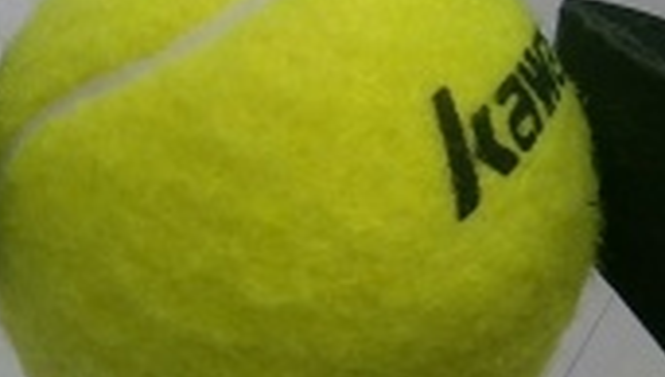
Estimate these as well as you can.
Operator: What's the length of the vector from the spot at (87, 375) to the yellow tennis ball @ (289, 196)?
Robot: 0.9 in
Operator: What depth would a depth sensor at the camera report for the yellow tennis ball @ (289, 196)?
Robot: 2.3 in
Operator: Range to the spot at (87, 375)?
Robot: 2.7 in
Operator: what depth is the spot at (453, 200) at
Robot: 2.4 in
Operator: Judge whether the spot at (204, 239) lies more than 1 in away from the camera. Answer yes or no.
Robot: yes
